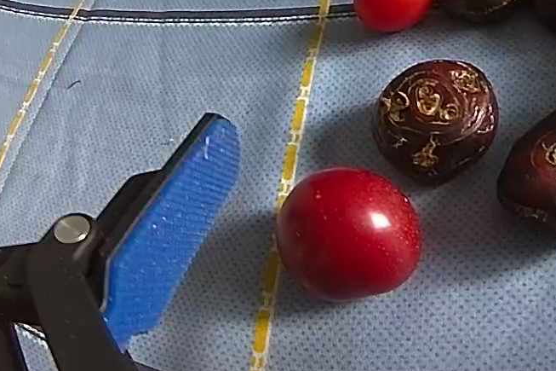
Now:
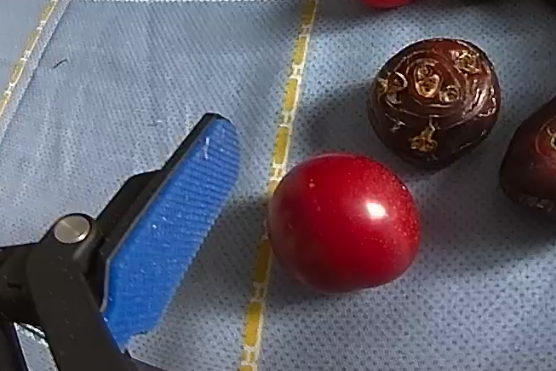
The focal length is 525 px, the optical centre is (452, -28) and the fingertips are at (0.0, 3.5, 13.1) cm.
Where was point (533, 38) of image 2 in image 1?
[530, 59]
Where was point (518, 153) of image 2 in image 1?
[514, 167]
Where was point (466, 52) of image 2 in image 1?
[465, 72]
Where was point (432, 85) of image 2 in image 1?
[432, 104]
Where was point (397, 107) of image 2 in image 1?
[399, 124]
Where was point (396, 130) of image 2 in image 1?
[399, 146]
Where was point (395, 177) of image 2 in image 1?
[397, 189]
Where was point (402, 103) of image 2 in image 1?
[404, 121]
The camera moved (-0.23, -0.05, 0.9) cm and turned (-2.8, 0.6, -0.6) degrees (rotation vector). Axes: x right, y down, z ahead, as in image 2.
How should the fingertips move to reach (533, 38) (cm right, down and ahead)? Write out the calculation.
Match in image 1: (530, 59)
Lens distortion: small
Corrected for the turn = (530, 59) rotated by (2.8, -0.6, 0.6) degrees = (523, 33)
Disparity in x = 523 - 533 = -10 px
Pixels from centre = 523 - 452 = 71 px
Depth = (focal length * move right - pixels from centre * move ahead) / disparity = (525 * (-0.23) - 71 * 0.9) / (-10) = (-120.75 - 63.9) / (-10) = -184.65 / (-10) = 18.5 cm
Right of the camera = (x - centre x) * depth / focal length = (533 - 452) * 18.5 / 525 = 2.9 cm
Down from the camera = (y - centre y) * depth / focal length = (38 - (-28)) * 18.5 / 525 = 2.3 cm
From the fingertips = (right, down, depth) - fingertips = (2.9, 2.3, 18.5) - (0.0, 3.5, 13.1) = (2.9, -1.2, 5.4) cm
Would closing now pinch that exact spot? no
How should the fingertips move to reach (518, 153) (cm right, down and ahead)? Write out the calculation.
Match in image 1: (514, 167)
Lens distortion: too large to triangulate
Depth: about 13.7 cm
Right of the camera: about 1.8 cm
Down from the camera: about 5.0 cm
From the fingertips = (right, down, depth) - fingertips = (1.8, 5.0, 13.7) - (0.0, 3.5, 13.1) = (1.8, 1.5, 0.6) cm
Would closing now pinch that exact spot? maybe
